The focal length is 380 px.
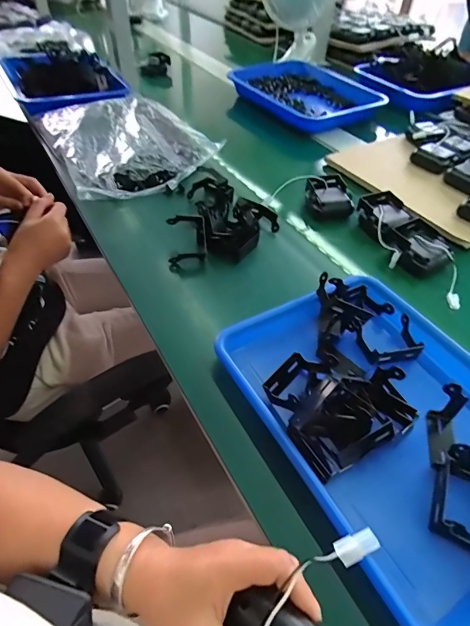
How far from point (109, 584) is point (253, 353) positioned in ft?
0.87

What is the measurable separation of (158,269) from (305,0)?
89.9cm

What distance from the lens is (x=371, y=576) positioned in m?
0.30

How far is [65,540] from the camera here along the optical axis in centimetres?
29.4

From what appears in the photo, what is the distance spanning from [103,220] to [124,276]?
0.10m

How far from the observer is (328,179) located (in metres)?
0.70

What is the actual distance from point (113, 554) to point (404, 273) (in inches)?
20.71

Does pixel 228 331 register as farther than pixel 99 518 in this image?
Yes

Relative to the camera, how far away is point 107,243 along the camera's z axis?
0.63m

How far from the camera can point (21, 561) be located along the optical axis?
0.29 m

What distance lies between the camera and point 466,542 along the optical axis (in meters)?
0.31

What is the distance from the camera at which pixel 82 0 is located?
6.240 feet

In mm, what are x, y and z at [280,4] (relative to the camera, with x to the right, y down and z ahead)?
(130, -883, 1111)

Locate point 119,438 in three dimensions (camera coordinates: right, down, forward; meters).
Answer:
(-0.366, 0.399, 1.186)

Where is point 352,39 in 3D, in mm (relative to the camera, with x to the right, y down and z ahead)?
(368, -858, 1219)

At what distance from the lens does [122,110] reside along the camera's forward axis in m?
0.85

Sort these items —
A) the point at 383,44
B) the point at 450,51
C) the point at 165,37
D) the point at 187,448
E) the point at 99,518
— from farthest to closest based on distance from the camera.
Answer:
the point at 165,37 → the point at 383,44 → the point at 450,51 → the point at 187,448 → the point at 99,518

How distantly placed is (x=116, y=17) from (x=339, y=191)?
684mm

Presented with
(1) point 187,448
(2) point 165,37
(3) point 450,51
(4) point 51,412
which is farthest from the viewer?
(2) point 165,37

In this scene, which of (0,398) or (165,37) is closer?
(0,398)

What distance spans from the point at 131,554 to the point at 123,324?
531mm

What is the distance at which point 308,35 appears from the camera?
45.66 inches
